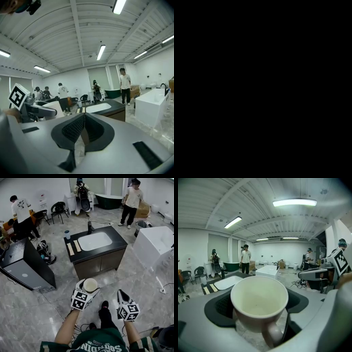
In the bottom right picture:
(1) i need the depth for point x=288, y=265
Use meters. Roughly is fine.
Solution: Close to 4.21 meters.
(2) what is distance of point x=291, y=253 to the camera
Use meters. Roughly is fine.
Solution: Somewhere near 4.31 meters.
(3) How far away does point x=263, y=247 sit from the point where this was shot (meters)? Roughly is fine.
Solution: I'd say 5.19 meters.
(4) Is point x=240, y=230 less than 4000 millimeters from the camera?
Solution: Yep.
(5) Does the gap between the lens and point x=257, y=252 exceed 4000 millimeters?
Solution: Yep.
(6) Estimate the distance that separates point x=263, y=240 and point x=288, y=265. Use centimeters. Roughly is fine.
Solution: They're about 334 centimeters apart.
